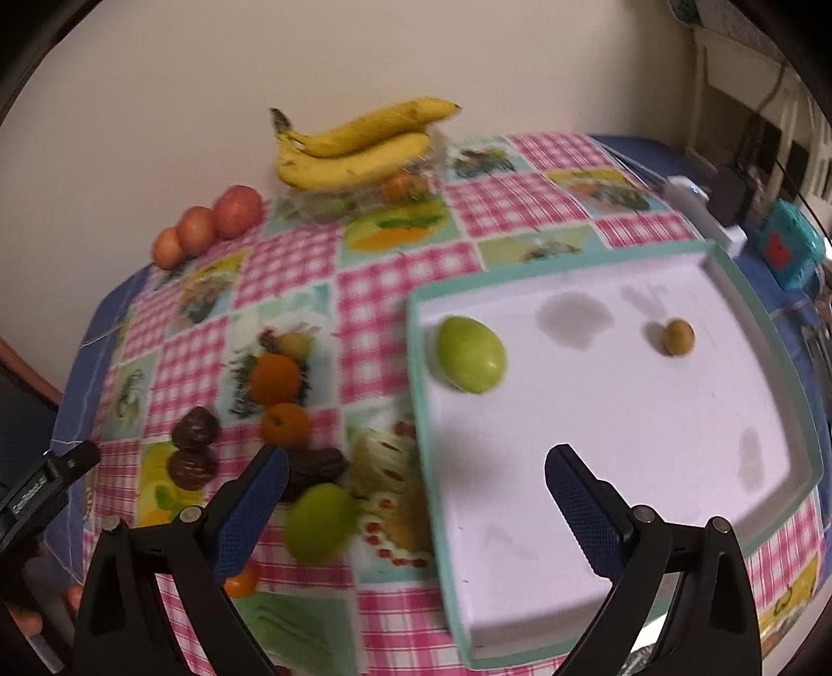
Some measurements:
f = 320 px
Which side, left or right, should the arm veer to deliberately nudge the small brown fruit at x=679, y=337?
Right

For a narrow frame that holds only half the photo, right or left, which half should go in so the small brown fruit at x=679, y=337 is included?
Right

